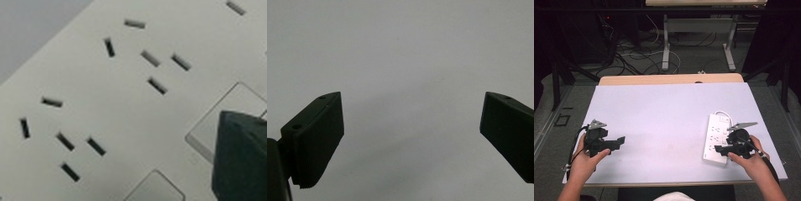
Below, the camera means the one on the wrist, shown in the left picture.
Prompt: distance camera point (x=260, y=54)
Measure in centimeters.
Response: 16.2 cm

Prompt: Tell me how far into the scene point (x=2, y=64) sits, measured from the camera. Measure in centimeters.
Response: 18.3 cm

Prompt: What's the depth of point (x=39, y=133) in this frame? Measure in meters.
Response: 0.148 m

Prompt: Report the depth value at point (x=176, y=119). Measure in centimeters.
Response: 15.1 cm

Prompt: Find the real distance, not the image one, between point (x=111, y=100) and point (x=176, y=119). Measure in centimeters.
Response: 2.4 cm

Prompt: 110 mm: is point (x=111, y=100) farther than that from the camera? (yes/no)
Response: yes

